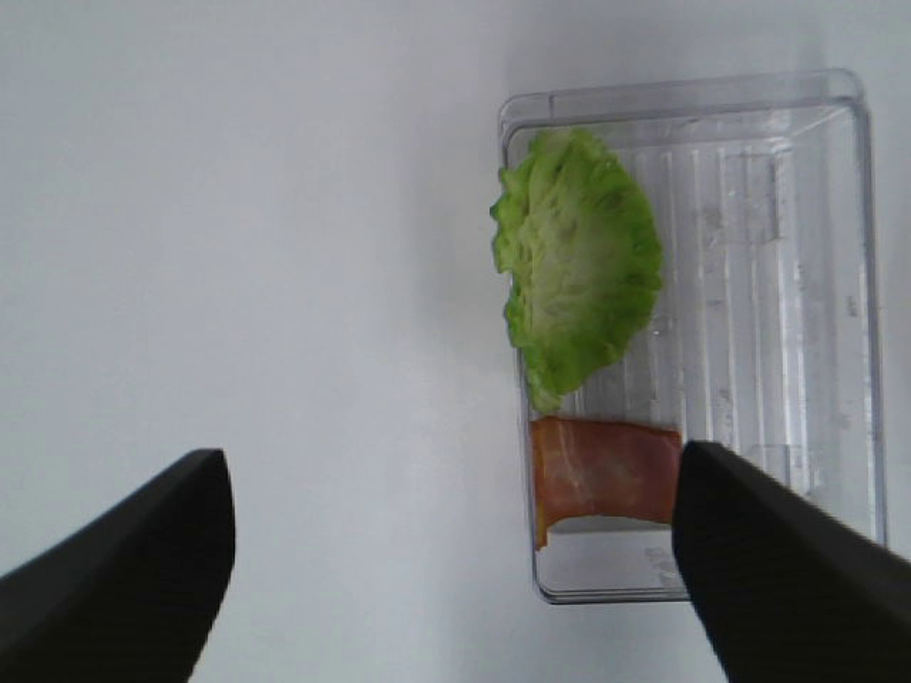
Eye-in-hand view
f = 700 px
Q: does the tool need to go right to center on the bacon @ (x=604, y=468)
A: Yes.
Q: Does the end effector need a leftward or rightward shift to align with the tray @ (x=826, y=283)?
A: In this image, the tray @ (x=826, y=283) sits on the gripper's right.
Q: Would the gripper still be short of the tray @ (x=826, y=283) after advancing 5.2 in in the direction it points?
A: Yes.
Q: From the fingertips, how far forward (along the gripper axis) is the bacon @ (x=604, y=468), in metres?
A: The gripper's remaining advance to be level with the bacon @ (x=604, y=468) is 0.166 m.
